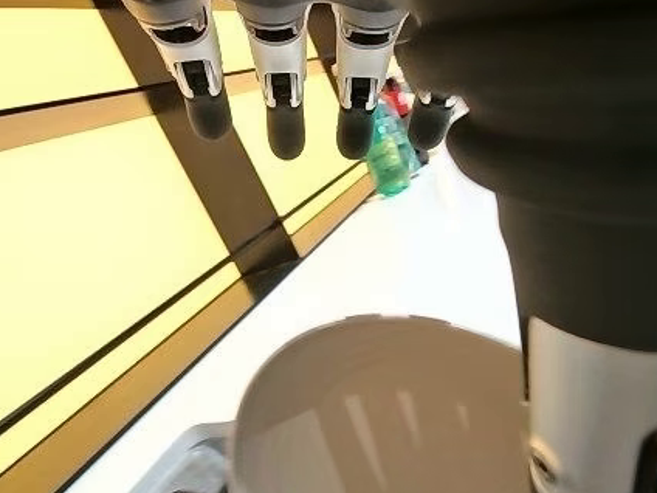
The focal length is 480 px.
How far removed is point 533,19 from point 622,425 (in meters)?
0.06

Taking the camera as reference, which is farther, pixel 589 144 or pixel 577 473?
pixel 577 473

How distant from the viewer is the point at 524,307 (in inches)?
2.97

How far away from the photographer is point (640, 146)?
54 millimetres

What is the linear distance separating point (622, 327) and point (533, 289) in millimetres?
12

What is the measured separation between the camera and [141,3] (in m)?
0.10

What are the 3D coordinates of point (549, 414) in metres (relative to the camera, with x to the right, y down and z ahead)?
(0.035, 0.027, 0.079)

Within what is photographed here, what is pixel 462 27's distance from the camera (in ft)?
0.19

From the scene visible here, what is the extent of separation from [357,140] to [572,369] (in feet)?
0.45

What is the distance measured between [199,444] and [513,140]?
45.7cm

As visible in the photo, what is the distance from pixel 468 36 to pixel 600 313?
3.9 cm

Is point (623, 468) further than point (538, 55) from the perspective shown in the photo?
Yes

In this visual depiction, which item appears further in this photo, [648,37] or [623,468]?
[623,468]

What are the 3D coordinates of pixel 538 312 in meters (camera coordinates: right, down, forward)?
(0.031, 0.010, 0.073)

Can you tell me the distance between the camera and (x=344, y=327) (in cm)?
22.7

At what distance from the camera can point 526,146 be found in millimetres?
61

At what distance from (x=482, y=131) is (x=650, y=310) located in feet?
0.10

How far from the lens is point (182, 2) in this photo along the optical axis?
0.10 metres

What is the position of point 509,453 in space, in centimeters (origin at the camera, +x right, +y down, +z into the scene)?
(7.5, 8.6, 20.9)

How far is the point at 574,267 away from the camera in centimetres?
6.5

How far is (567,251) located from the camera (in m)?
0.07
